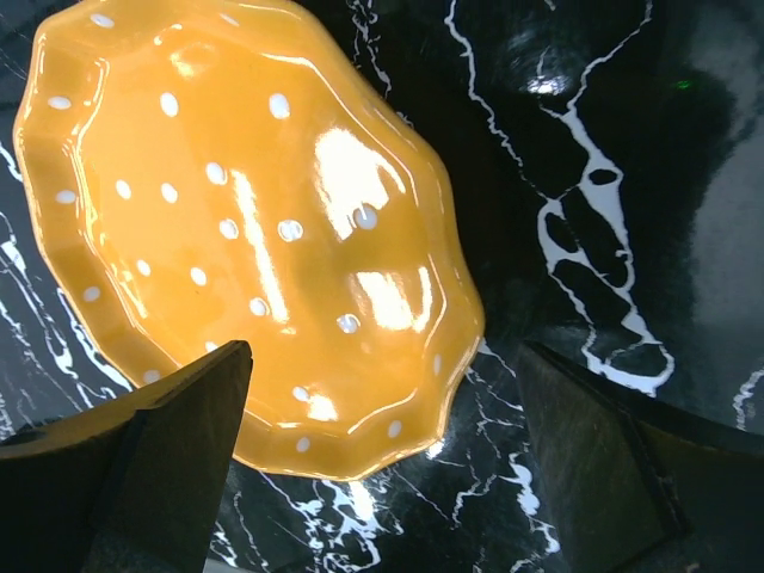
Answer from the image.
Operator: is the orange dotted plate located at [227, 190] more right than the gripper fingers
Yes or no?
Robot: No
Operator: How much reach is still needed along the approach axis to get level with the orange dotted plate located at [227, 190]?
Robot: 56 mm
